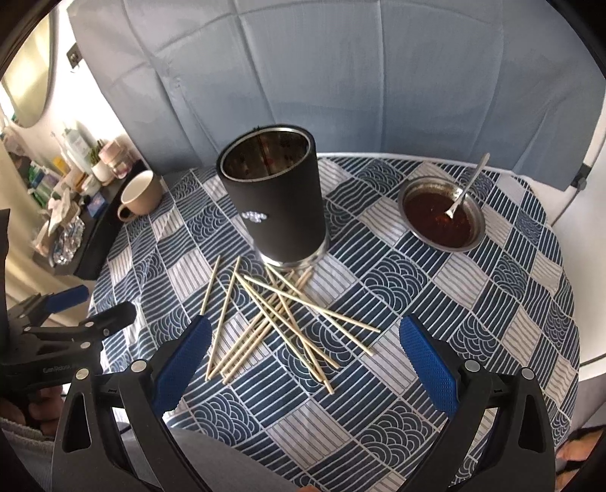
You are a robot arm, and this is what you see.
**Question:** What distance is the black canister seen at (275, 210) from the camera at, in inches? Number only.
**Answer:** 9.2

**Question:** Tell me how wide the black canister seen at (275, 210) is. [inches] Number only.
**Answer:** 3.9

